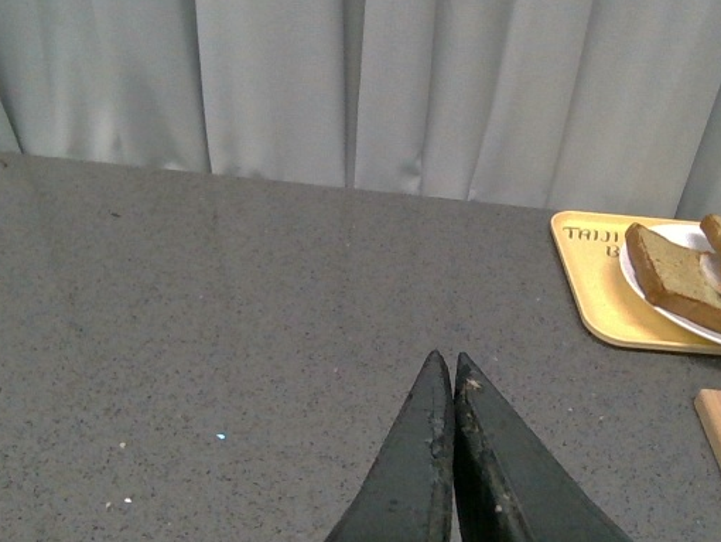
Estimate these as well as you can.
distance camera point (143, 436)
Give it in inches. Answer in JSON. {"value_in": 15.3}
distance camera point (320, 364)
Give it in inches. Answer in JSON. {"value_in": 17.9}
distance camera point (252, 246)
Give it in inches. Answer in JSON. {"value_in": 23.4}
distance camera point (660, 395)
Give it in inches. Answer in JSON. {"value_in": 17.2}
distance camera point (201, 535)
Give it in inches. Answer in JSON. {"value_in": 13.1}
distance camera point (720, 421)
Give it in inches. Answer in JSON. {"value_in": 15.7}
